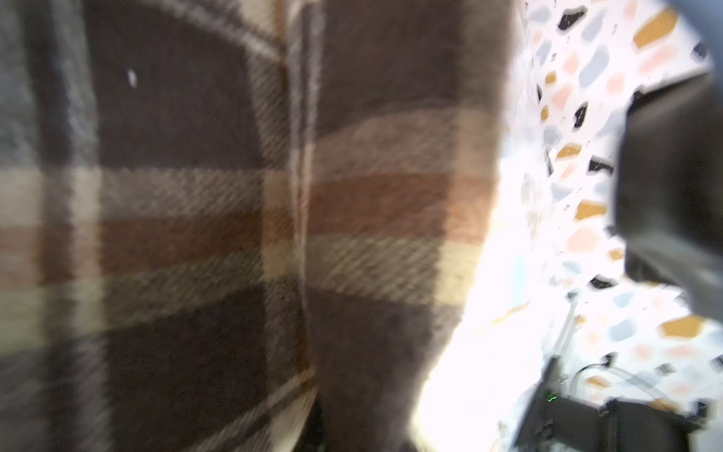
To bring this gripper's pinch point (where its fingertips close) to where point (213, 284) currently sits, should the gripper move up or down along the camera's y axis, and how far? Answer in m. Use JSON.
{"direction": "up", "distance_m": 0.036}

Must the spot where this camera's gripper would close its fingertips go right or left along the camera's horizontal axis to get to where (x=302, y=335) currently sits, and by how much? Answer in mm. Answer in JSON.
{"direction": "left", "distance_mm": 23}

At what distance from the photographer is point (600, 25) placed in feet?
1.514

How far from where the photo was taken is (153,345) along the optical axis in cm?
6.9

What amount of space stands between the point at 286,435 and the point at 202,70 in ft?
0.402

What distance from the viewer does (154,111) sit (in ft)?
0.220

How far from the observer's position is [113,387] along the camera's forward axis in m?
0.063

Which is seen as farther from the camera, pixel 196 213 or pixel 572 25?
pixel 572 25

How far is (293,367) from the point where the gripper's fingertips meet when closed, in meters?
0.026

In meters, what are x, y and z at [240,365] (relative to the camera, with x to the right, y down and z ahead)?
(-0.040, 0.042, 0.087)

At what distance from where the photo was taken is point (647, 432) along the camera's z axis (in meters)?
0.290

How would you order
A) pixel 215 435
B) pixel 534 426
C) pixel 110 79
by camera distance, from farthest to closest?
pixel 534 426
pixel 215 435
pixel 110 79

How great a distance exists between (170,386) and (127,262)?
3.5 cm

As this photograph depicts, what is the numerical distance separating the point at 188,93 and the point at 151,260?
4.5 cm

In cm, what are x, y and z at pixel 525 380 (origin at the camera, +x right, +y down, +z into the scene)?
(22.3, 18.0, 33.5)

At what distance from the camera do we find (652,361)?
51.6 cm

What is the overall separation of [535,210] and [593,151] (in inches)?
8.58

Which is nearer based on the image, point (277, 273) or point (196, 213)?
point (196, 213)

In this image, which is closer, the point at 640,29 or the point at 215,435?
the point at 215,435

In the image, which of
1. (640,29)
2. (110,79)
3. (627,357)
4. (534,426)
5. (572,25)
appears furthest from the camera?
(627,357)

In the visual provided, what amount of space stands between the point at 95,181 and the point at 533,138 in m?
0.564

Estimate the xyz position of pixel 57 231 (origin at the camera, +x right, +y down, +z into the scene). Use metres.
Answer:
(-0.067, -0.001, 0.057)

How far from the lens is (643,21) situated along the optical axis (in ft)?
1.405

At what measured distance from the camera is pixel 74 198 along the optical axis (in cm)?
5.8

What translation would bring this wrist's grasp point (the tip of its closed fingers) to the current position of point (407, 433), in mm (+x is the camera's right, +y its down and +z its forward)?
(12, -6, -35)

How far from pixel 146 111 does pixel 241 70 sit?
0.032m

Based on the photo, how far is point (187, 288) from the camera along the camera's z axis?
75 mm
